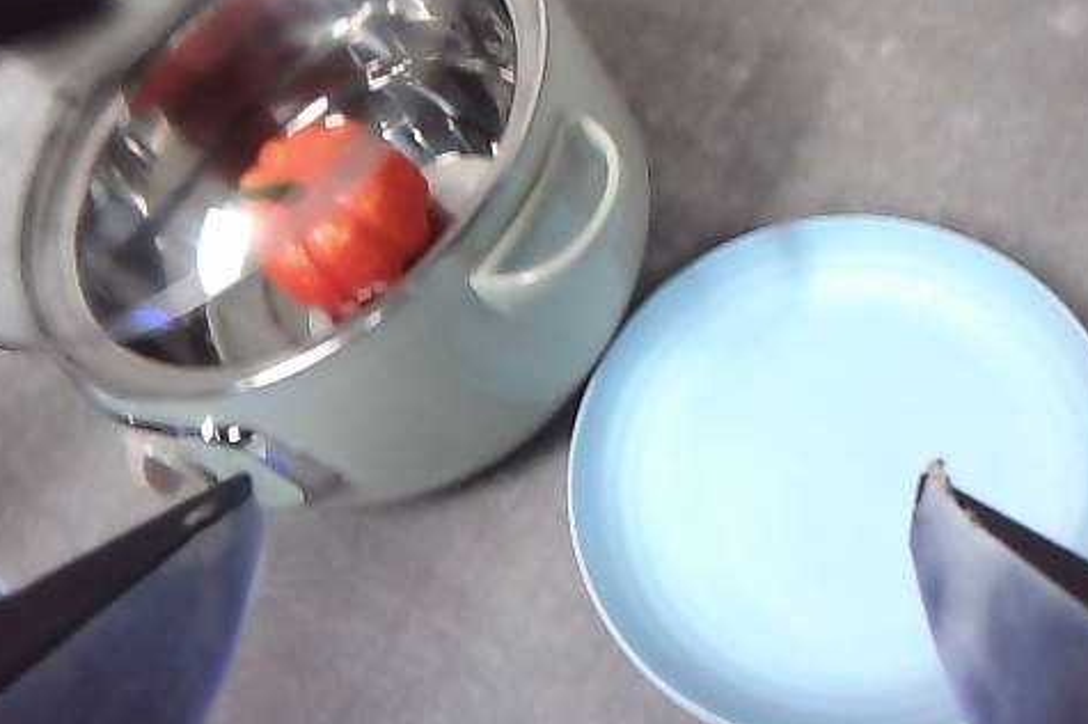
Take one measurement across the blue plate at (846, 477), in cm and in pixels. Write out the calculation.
Actual size: about 19.9 cm
Opposite edges: (650, 680), (1031, 278)
Size in pixels = sqrt((1031 - 650)^2 + (680 - 278)^2) = 554 px
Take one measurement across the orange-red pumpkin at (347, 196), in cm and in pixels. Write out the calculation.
Actual size: about 7.1 cm
Opposite edges: (269, 275), (393, 150)
Size in pixels = sqrt((393 - 269)^2 + (275 - 150)^2) = 176 px
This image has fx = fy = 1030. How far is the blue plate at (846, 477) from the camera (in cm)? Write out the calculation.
Depth = focal length * actual size / size in pixels = 1030 * 19.9 / 554 = 37.0 cm
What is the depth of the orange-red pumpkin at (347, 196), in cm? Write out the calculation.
Depth = focal length * actual size / size in pixels = 1030 * 7.1 / 176 = 41.6 cm
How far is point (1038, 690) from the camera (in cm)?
10.0
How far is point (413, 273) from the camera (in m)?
0.34
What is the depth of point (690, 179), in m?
0.48
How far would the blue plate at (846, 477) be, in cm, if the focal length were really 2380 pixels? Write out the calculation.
Depth = focal length * actual size / size in pixels = 2380 * 19.9 / 554 = 85.5 cm
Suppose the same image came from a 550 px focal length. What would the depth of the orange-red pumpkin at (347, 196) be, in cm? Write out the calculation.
Depth = focal length * actual size / size in pixels = 550 * 7.1 / 176 = 22.2 cm
